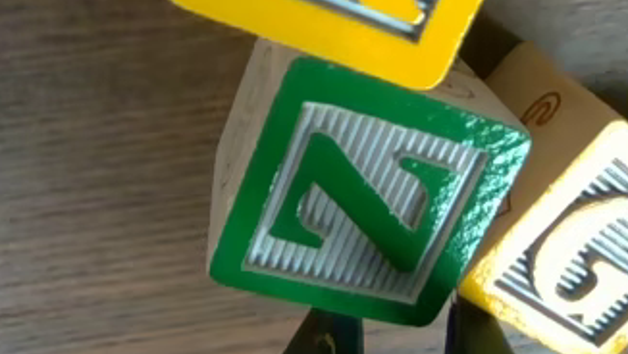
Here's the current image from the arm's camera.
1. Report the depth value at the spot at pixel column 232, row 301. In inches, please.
4.6 inches from the camera.
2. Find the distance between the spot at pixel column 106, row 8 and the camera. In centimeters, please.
I'd say 8.9 centimeters.
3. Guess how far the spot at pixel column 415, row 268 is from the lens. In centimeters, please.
7.7 centimeters.
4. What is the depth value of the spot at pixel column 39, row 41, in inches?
Its depth is about 3.6 inches.
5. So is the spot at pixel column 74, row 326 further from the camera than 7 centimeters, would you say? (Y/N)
Y
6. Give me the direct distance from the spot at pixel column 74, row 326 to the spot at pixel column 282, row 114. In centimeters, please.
Around 6.9 centimeters.
